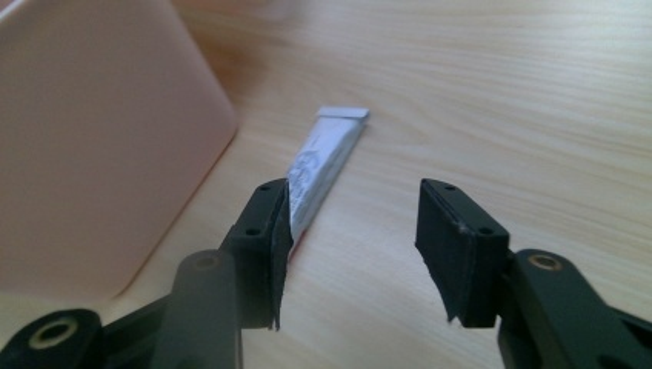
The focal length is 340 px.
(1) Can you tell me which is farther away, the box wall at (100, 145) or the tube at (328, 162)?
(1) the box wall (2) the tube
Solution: 2
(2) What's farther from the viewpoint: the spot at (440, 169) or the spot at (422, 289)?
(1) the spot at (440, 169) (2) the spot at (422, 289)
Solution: 1
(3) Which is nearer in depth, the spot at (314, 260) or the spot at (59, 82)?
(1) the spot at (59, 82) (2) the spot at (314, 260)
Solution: 1
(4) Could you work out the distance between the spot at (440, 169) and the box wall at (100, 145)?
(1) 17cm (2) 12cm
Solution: 1
